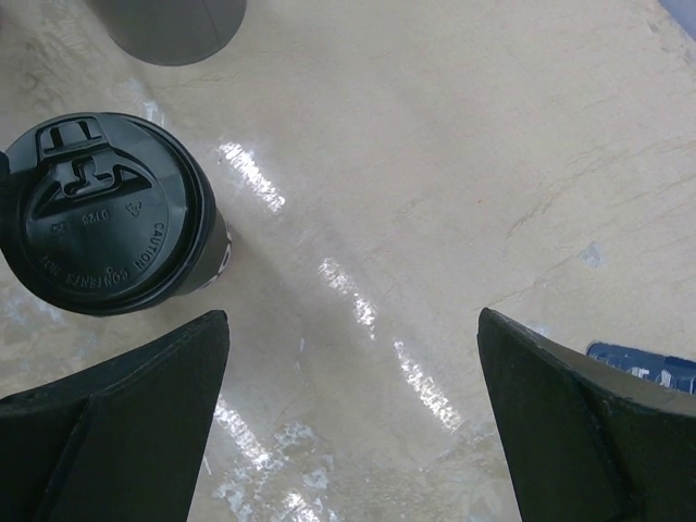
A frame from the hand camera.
[request] Find the distance between the spot at pixel 427,165 and the camera.
[1] 307 mm
[2] 210 mm
[reply] 1
[request] Could you estimate how far the spot at pixel 204,288 is from the camera?
[1] 290 mm
[2] 158 mm
[reply] 1
[request] Estimate the real-world distance between the spot at pixel 151,66 and the spot at pixel 475,298.
[1] 284 mm
[2] 95 mm
[3] 489 mm
[4] 165 mm
[reply] 1
